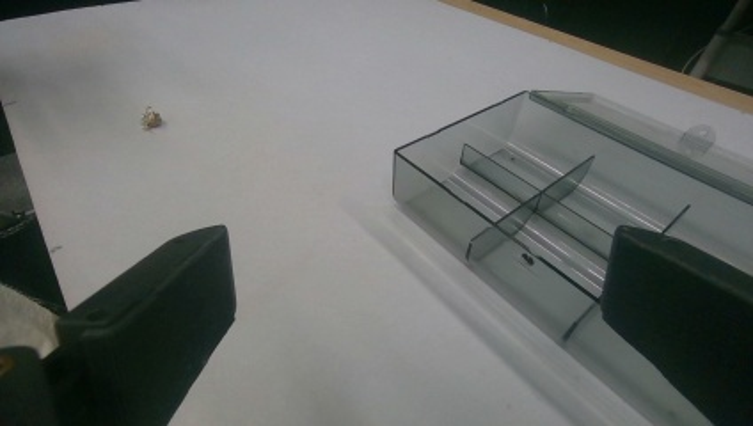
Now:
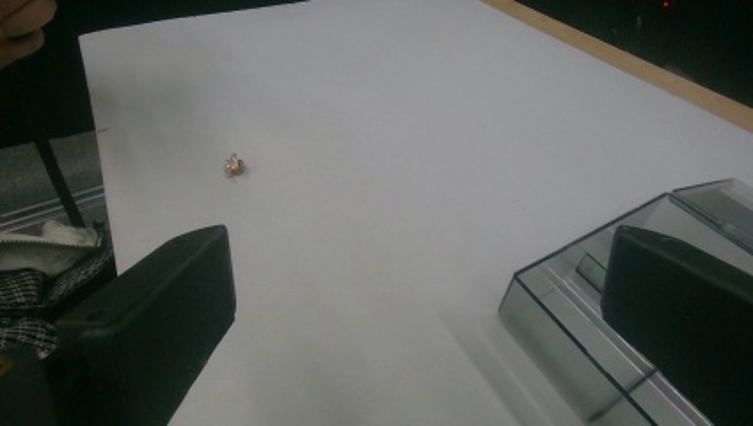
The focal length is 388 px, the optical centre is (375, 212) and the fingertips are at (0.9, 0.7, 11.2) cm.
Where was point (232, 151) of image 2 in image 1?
[147, 106]
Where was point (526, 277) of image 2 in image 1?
[409, 153]
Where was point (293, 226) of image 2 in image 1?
[211, 161]
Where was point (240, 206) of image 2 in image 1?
[159, 152]
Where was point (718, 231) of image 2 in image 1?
[564, 114]
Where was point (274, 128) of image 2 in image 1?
[188, 88]
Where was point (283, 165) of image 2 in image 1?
[198, 116]
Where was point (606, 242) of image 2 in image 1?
[479, 134]
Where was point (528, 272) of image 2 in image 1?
[408, 148]
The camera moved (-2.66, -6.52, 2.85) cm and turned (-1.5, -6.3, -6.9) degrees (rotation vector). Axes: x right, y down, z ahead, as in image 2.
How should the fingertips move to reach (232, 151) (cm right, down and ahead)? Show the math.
In image 1: (147, 106)
Lens distortion: small
With the camera's turn undone = (147, 106) rotated by (1.5, 6.3, 6.9) degrees = (213, 78)
Parallax in y = 78 - 151 = -73 px
Pixels from centre = 78 - 212 = -134 px
Depth = (focal length · move down - pixels from centre · move ahead) / parallax = (388 · (-6.52) - (-134) · 2.85) / (-73) = (-2529.76 - (-381.9)) / (-73) = -2147.86 / (-73) = 29.4 cm
Right of the camera = (x - centre x) · depth / focal length = (232 - 375) · 29.4 / 388 = -10.8 cm
Down from the camera = (y - centre y) · depth / focal length = (151 - 212) · 29.4 / 388 = -4.6 cm
Offset = (right, down, depth) - fingertips = (-10.8, -4.6, 29.4) - (0.9, 0.7, 11.2) = (-11.7, -5.3, 18.2) cm
If I closed now, would that point be between the fingertips? no
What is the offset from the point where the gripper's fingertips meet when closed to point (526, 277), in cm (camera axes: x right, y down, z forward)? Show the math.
In image 1: (409, 153)
Lens distortion: small
With the camera's turn undone = (409, 153) rotated by (1.5, 6.3, 6.9) degrees = (460, 149)
Parallax in y = 149 - 277 = -128 px
Pixels from centre = 149 - 212 = -63 px
Depth = (focal length · move down - pixels from centre · move ahead) / parallax = (388 · (-6.52) - (-63) · 2.85) / (-128) = (-2529.76 - (-179.55)) / (-128) = -2350.21 / (-128) = 18.4 cm
Right of the camera = (x - centre x) · depth / focal length = (526 - 375) · 18.4 / 388 = 7.2 cm
Down from the camera = (y - centre y) · depth / focal length = (277 - 212) · 18.4 / 388 = 3.1 cm
Offset = (right, down, depth) - fingertips = (7.2, 3.1, 18.4) - (0.9, 0.7, 11.2) = (6.3, 2.4, 7.2) cm
If I closed now, would that point be between the fingertips? no
